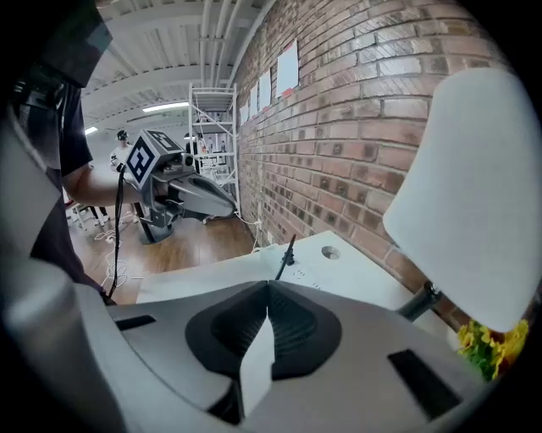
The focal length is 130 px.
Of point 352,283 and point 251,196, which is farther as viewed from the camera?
point 251,196

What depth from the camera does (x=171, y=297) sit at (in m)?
0.20

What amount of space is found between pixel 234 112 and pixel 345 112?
5.486 ft

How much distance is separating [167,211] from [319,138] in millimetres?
515

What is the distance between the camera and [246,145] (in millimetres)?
1281

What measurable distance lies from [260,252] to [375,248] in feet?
1.09

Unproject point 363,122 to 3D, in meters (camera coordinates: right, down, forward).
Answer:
(0.260, -0.258, 0.257)

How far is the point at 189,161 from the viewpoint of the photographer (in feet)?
0.63

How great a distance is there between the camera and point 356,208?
34.4 centimetres

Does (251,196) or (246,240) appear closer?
(251,196)

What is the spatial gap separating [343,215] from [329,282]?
0.770 ft

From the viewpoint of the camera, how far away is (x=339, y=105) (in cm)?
30.3

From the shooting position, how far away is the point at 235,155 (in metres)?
1.64

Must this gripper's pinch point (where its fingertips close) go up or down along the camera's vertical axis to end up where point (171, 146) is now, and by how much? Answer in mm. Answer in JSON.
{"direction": "up", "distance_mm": 164}

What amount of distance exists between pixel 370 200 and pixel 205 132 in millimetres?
2345

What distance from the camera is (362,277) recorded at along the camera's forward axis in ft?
0.85

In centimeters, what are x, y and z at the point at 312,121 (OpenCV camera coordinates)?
(17.1, -37.2, 42.2)

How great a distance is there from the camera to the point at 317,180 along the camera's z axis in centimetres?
47.9

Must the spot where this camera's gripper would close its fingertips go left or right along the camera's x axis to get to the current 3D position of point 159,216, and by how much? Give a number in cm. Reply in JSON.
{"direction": "left", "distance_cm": 17.9}

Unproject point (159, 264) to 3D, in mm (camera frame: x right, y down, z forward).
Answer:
(-1202, 536, 1092)

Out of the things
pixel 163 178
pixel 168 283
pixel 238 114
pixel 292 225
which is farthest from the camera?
pixel 238 114

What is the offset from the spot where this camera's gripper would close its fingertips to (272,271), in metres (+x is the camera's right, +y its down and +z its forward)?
(0.014, 0.078, 0.180)

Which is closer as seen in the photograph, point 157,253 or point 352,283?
point 352,283

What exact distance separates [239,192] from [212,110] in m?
1.60

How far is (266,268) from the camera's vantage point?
298 mm

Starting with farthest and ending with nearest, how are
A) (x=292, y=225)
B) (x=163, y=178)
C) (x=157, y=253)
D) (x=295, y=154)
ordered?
(x=157, y=253), (x=292, y=225), (x=295, y=154), (x=163, y=178)

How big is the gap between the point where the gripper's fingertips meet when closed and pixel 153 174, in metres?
0.19
